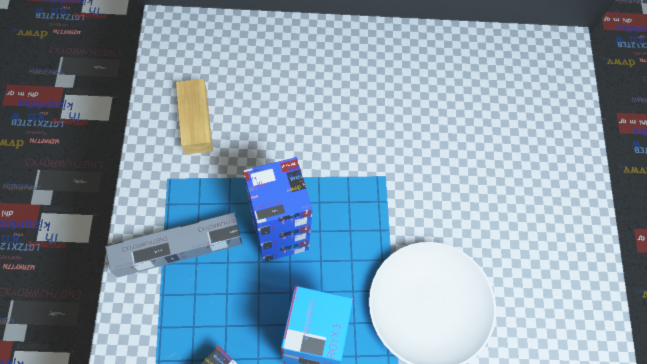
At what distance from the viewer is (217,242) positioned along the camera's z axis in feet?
3.039

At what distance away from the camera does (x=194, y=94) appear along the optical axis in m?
1.016

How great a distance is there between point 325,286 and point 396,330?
119mm

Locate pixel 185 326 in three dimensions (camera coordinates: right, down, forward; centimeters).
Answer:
(-19.5, 20.4, 92.8)

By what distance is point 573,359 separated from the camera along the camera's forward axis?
937 mm

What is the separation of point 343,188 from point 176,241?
264 mm

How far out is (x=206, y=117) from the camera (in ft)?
3.291

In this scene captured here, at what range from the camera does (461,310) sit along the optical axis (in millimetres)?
948

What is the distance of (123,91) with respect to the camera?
1730 millimetres

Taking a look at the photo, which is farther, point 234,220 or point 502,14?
point 502,14

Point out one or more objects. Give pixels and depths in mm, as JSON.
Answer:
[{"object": "block", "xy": [194, 116], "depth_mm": 1003}, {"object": "box", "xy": [173, 245], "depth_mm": 922}]

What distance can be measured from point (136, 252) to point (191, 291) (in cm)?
9.7

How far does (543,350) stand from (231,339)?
44.5cm

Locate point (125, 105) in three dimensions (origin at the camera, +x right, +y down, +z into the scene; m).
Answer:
(-0.522, -0.202, 1.716)

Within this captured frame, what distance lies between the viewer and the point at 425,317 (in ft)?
3.094

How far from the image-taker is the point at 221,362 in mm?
850
